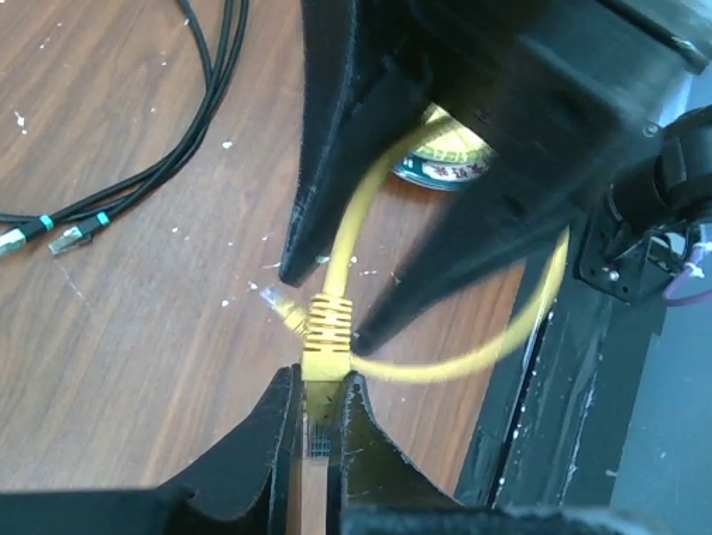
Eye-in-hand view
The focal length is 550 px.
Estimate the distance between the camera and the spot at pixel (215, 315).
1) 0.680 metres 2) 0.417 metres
2
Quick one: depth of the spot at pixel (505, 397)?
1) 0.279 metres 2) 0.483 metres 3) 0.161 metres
2
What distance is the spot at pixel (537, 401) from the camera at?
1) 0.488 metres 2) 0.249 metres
1
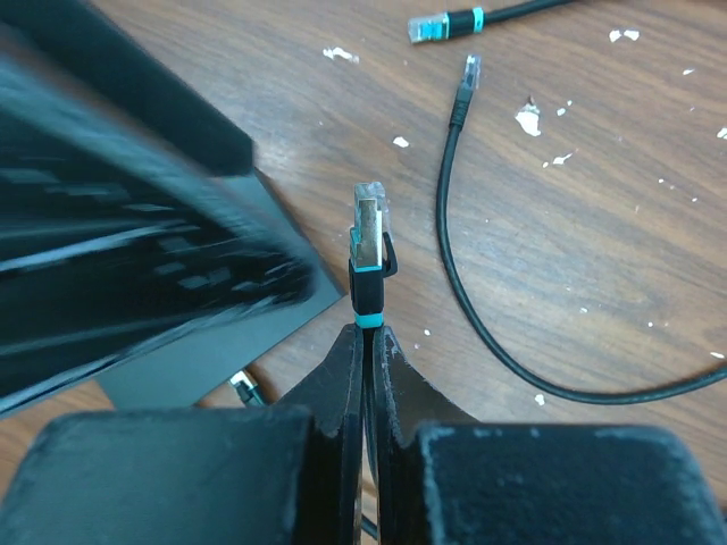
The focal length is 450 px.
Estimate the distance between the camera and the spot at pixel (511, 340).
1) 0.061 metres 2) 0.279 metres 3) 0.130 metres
2
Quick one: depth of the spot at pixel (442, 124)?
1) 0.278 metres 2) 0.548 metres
1
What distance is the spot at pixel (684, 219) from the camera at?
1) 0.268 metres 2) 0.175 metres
1
